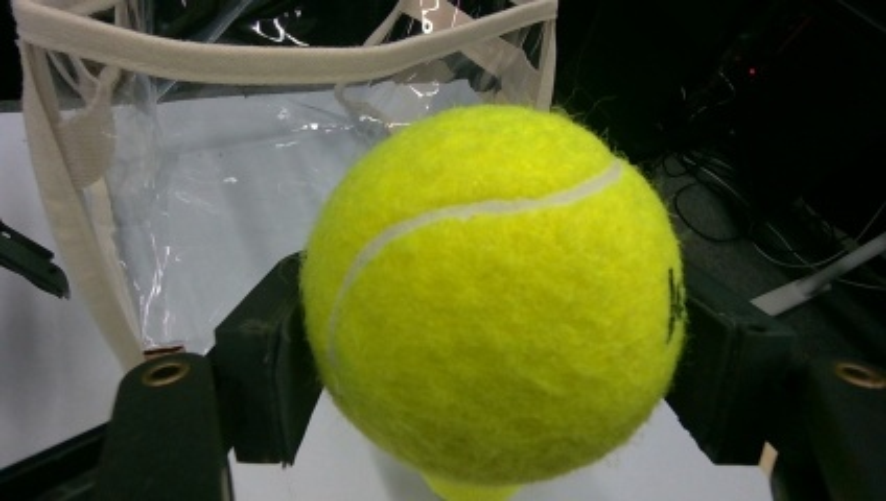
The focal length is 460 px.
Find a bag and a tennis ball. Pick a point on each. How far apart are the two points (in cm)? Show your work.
Bag: at (197, 138), depth ≈ 37.6 cm
Tennis ball: at (494, 272), depth ≈ 5.7 cm
Offset in the image plane ≈ 23.1 cm
Depth offset = 37.6 − 5.7 = 31.9 cm
Distance = √(offset in the image plane² + depth offset²) = √(23.1² + 31.9²) = 39.4 cm
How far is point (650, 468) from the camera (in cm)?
30.6
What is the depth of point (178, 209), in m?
0.336
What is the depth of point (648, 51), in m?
1.353
